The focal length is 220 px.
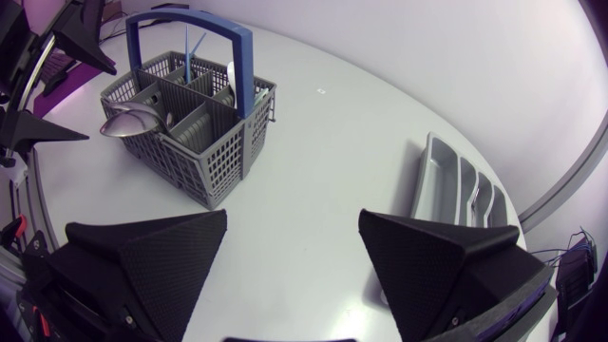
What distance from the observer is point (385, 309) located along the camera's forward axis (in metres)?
0.218

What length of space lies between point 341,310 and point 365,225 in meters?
0.194

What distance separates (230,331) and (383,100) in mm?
608

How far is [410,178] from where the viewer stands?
380 mm

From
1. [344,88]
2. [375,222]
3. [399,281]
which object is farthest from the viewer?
[344,88]

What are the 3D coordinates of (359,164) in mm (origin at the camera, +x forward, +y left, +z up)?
(373, -114, -8)

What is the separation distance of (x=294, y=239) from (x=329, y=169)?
0.135 meters

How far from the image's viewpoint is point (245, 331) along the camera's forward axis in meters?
0.180

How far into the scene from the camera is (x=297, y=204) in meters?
0.299

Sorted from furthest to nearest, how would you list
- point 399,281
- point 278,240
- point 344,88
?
point 344,88 > point 278,240 > point 399,281

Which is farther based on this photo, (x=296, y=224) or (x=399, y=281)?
(x=296, y=224)

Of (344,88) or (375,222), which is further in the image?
(344,88)

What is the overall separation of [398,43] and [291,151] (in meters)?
0.523

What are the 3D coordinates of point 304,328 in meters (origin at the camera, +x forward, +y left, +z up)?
(0.194, -0.011, -0.194)

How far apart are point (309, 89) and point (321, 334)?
0.483 meters

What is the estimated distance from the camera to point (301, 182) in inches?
12.79

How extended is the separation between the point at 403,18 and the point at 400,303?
28.01 inches

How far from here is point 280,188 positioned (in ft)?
1.020

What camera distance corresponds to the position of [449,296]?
0.038 metres

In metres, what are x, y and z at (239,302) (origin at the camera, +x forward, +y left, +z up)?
(0.201, 0.063, -0.162)

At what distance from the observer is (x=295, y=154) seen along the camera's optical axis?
359 mm

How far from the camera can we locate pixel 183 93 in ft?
0.879

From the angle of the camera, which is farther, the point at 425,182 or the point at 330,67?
the point at 330,67
